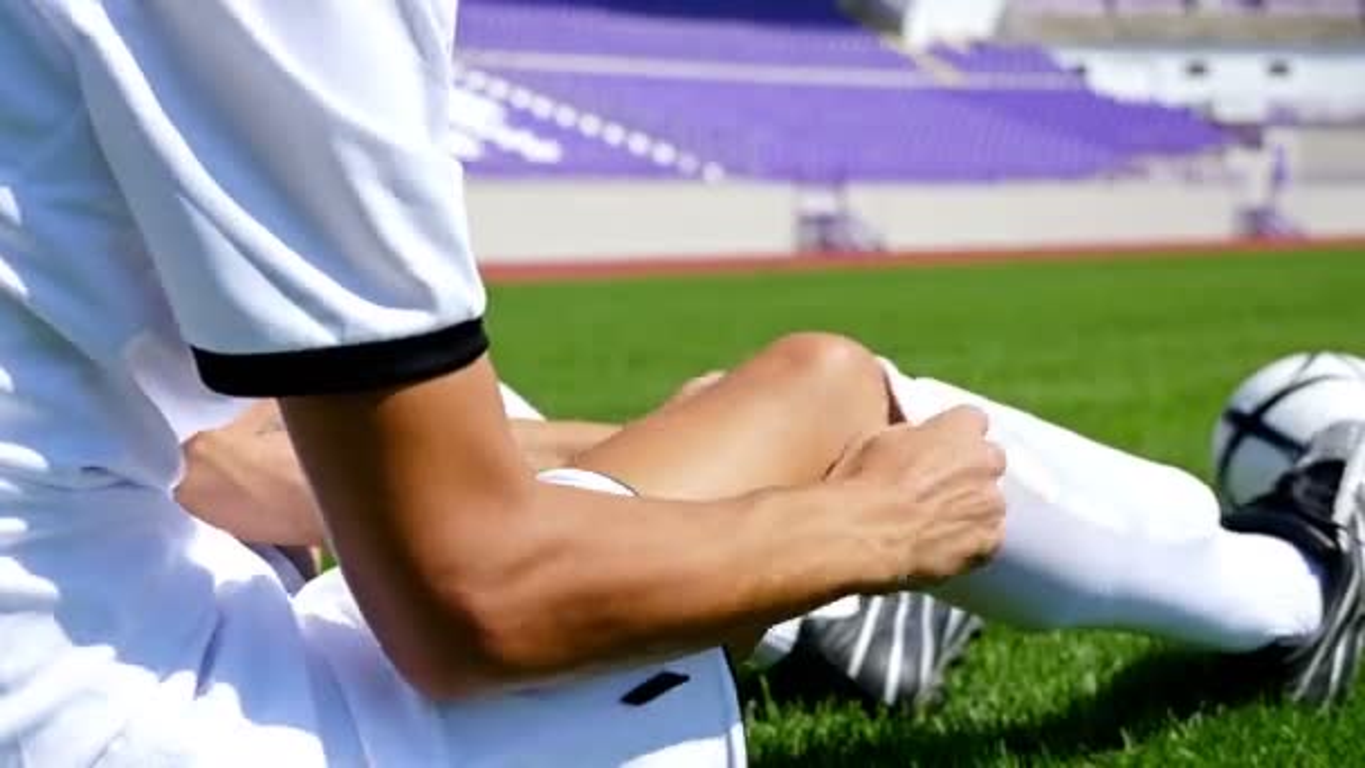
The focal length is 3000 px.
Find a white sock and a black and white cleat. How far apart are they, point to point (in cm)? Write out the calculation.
White sock: at (1119, 542), depth ≈ 201.0 cm
Black and white cleat: at (892, 645), depth ≈ 253.8 cm
Gap across the image ≈ 16.3 cm
Depth gap = 253.8 - 201.0 = 52.8 cm
Distance = sqrt(gap across the image^2 + depth gap^2) = sqrt(16.3^2 + 52.8^2) = 55.3 cm
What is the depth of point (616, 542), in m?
1.65
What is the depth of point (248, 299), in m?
1.52
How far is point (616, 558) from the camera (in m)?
1.65
